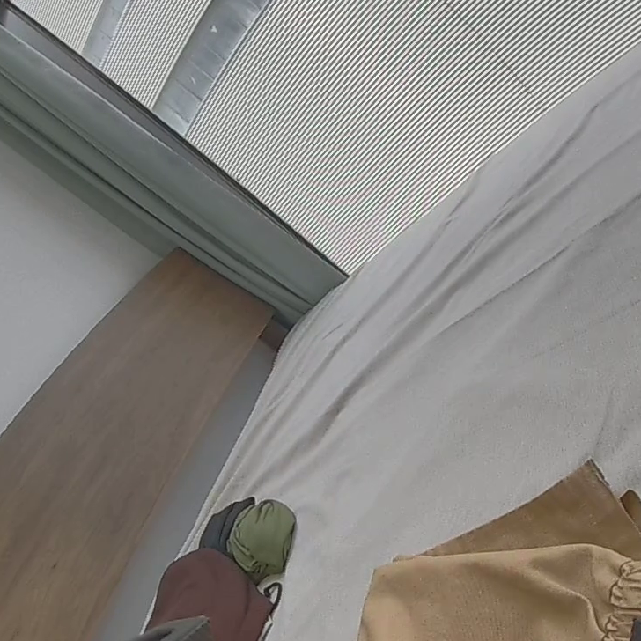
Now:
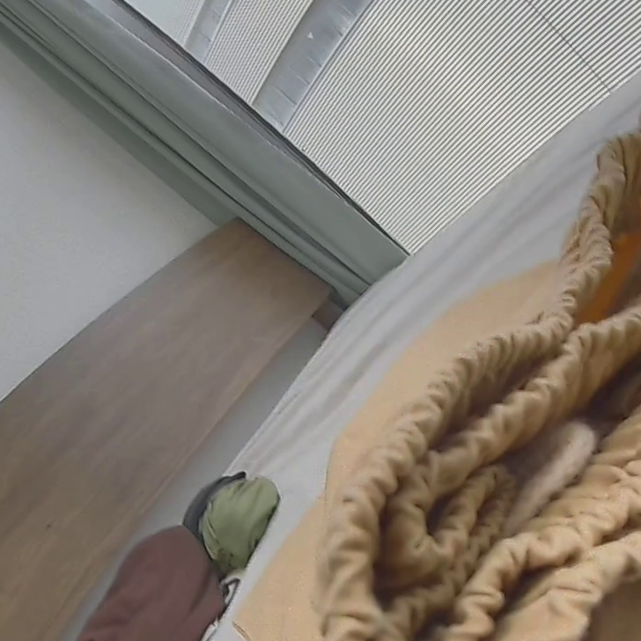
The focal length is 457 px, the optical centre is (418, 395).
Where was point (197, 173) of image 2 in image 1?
[138, 207]
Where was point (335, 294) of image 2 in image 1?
[278, 315]
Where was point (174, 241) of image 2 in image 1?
[122, 277]
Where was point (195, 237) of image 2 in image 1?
[142, 271]
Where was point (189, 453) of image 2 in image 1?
[170, 480]
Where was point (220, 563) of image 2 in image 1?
[255, 572]
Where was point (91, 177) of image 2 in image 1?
[32, 217]
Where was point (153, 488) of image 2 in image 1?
[143, 516]
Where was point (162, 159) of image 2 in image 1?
[101, 195]
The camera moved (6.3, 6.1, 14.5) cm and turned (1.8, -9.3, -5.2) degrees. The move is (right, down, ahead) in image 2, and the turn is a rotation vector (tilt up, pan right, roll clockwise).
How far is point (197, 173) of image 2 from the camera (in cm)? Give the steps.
Same point in image 1: (138, 207)
Lens distortion: too large to triangulate
Depth: about 120.5 cm
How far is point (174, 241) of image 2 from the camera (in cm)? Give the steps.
Same point in image 1: (122, 277)
Lens distortion: too large to triangulate
Depth: about 122.5 cm
